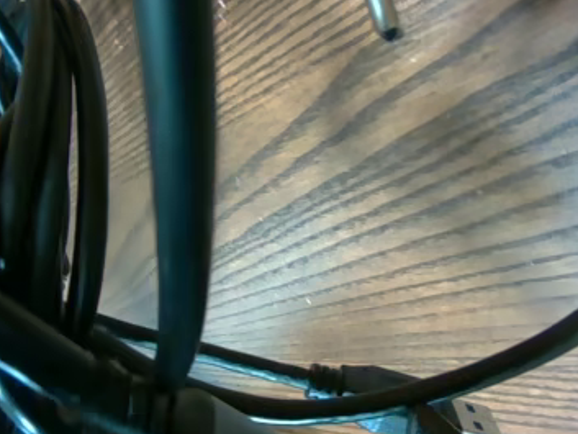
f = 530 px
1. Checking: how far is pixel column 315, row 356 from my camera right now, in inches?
10.0 inches
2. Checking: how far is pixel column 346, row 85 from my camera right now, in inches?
5.7 inches
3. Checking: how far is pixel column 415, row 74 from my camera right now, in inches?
5.2 inches
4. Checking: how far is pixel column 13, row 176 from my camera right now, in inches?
3.5 inches
